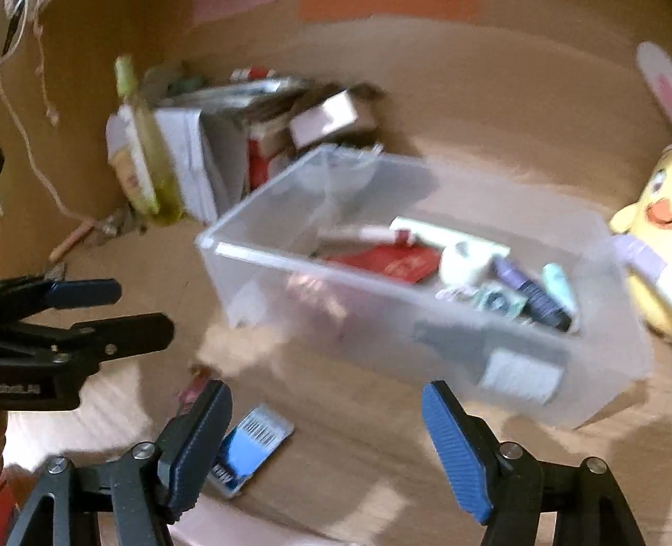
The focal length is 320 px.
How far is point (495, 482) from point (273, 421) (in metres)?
0.131

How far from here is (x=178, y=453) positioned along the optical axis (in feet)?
0.210

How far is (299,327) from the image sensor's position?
0.651ft

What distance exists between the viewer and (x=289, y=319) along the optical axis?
0.196 m

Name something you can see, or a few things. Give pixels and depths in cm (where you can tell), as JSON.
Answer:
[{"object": "blue barcoded packet", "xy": [253, 444], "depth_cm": 14.9}, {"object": "clear plastic bin", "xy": [248, 277]}, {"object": "white tape roll", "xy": [466, 264], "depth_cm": 22.4}]

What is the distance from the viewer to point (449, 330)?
0.140 m

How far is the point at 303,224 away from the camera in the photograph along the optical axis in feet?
0.886

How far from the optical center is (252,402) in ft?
0.583

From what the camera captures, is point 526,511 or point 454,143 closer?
point 526,511

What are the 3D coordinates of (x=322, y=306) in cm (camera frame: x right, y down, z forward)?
(-0.7, 1.7, 17.0)

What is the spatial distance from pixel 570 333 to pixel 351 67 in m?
0.346

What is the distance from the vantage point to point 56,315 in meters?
0.245

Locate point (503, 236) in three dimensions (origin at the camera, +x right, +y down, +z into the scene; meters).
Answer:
(0.147, -0.035, 0.255)

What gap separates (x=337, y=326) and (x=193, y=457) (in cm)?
11.9

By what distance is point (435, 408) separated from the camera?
0.320 ft

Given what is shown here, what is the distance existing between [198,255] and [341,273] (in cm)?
20.7

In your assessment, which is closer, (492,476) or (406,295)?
(492,476)
